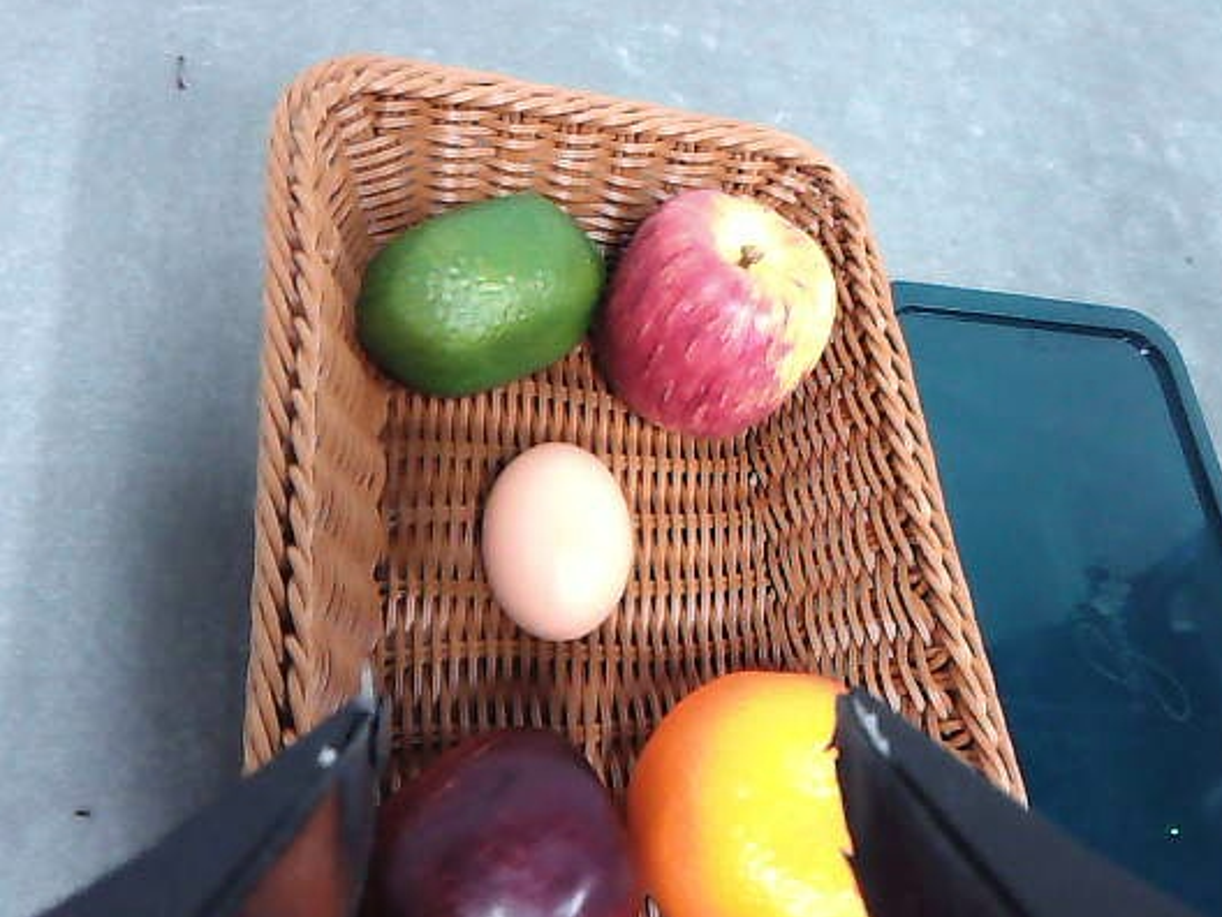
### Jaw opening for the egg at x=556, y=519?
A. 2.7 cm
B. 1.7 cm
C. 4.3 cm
C. 4.3 cm

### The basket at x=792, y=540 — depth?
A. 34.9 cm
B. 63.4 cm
A. 34.9 cm

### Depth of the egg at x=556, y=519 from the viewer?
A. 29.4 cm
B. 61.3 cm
A. 29.4 cm

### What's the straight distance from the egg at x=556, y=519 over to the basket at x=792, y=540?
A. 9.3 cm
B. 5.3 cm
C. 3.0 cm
A. 9.3 cm

